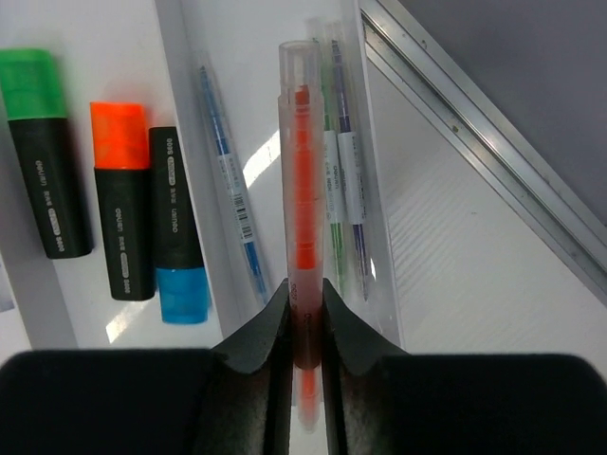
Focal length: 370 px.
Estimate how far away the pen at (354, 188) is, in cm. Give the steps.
Real span ≈ 12.7 cm
Endpoints: (335, 38), (366, 278)
Span in pixels = sqrt((366 - 335)^2 + (278 - 38)^2) = 242 px
Depth = focal length * real span / span in pixels = 370 * 12.7 / 242 = 19.4 cm
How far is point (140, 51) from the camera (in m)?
0.188
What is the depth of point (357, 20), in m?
0.155
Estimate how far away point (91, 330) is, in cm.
22.1
